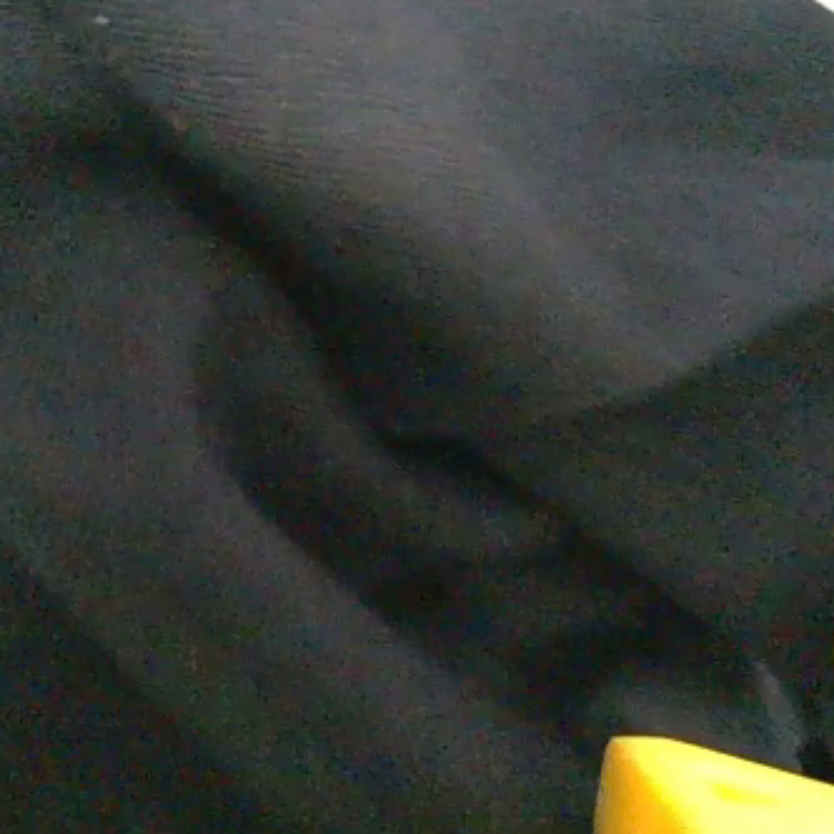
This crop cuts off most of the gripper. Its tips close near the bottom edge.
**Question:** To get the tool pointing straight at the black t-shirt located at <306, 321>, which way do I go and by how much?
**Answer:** Translate 0.00 m right and 0.04 m up.

